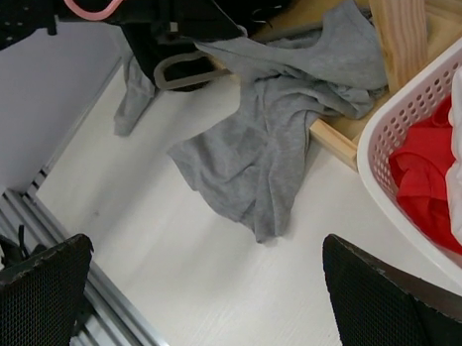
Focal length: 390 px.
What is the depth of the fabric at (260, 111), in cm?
54.5
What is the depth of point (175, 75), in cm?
60.6
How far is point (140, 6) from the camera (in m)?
0.40
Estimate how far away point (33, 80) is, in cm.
77.8
